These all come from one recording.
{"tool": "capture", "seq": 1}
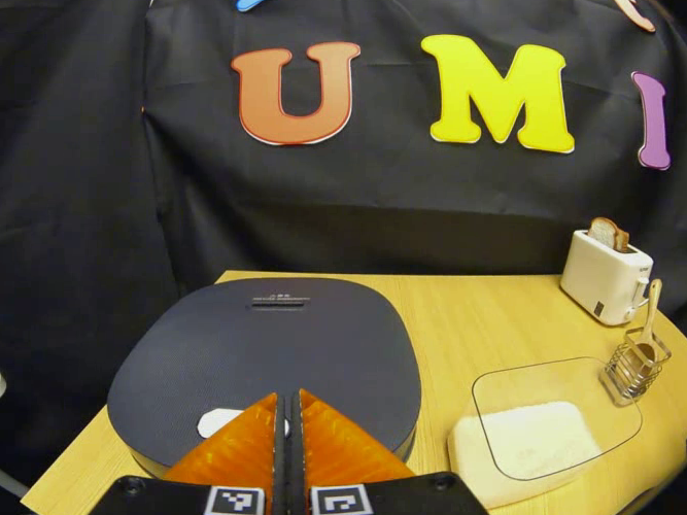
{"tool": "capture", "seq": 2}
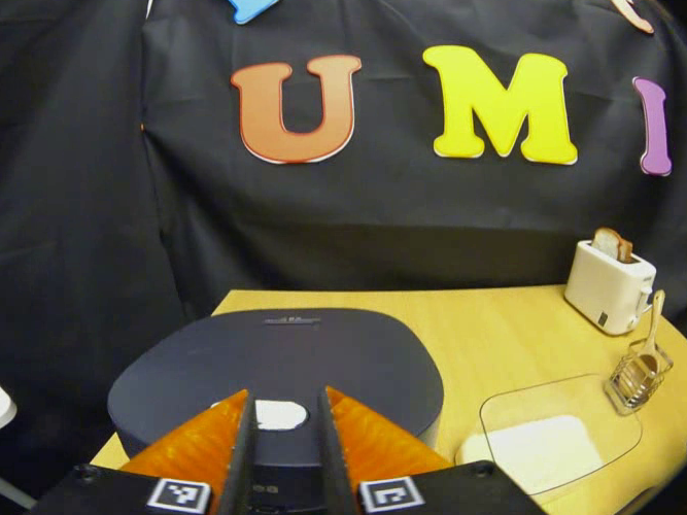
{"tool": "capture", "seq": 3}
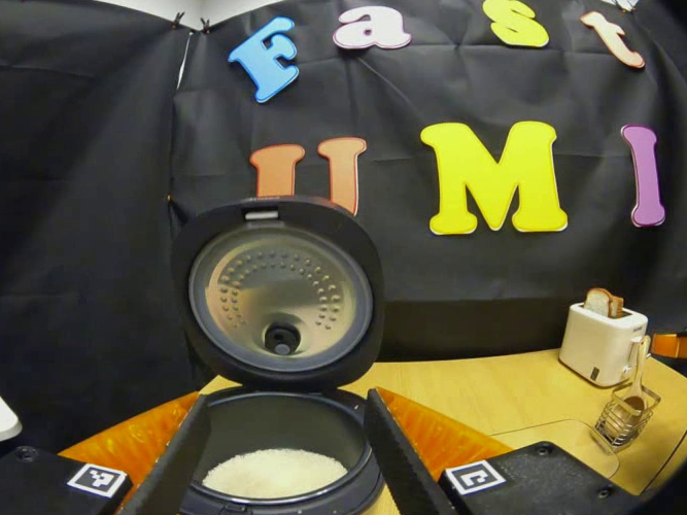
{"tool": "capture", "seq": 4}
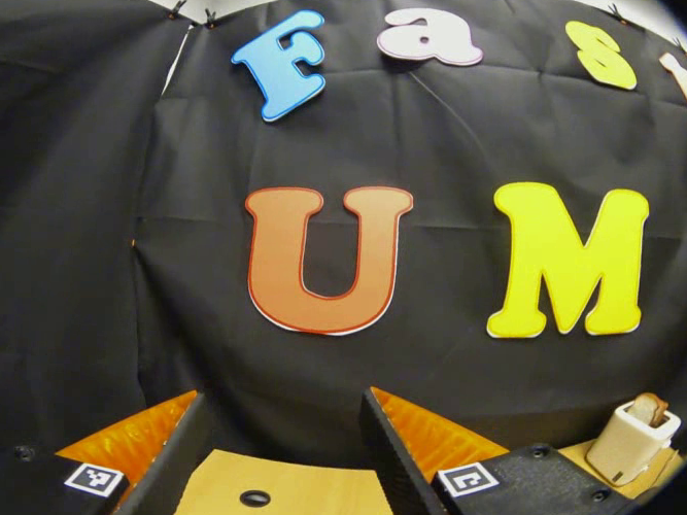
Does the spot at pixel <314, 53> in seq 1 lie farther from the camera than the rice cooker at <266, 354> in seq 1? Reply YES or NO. YES
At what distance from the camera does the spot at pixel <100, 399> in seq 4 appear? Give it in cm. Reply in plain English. It's about 49.5 centimetres away.
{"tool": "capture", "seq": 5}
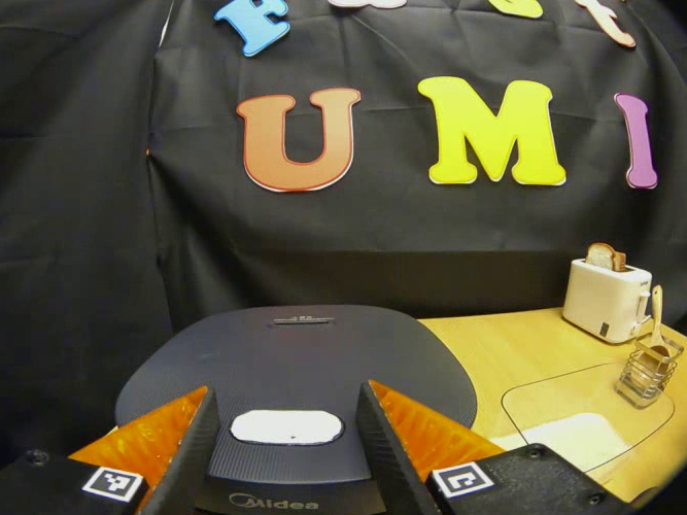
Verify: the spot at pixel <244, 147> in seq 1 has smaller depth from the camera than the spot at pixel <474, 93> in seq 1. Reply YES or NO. NO
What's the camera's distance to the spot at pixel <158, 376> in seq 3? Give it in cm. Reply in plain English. Around 78.6 centimetres.
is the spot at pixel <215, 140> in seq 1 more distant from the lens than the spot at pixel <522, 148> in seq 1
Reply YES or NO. YES
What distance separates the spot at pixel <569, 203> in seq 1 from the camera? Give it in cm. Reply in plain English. 58.2 centimetres.
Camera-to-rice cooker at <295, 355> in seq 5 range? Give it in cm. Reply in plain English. I'd say 19.2 centimetres.
